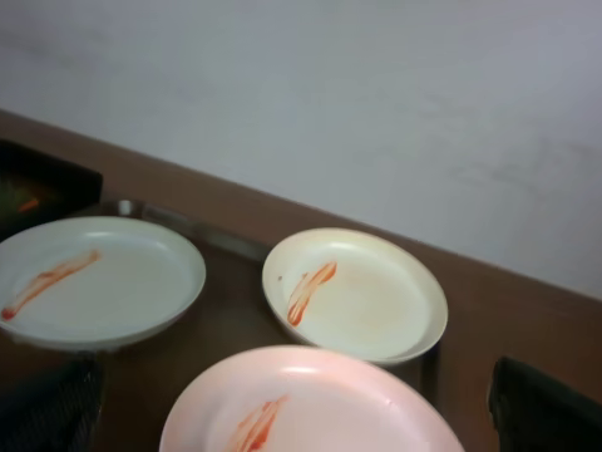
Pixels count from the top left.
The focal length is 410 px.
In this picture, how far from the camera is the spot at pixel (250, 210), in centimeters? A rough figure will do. about 60 cm
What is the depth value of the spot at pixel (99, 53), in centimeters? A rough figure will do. about 66 cm
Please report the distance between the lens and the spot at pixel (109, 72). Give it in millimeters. about 665 mm
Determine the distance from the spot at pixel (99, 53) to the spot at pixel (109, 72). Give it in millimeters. about 32 mm
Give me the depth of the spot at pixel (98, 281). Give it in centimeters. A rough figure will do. about 38 cm
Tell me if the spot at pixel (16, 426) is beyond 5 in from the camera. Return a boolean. false
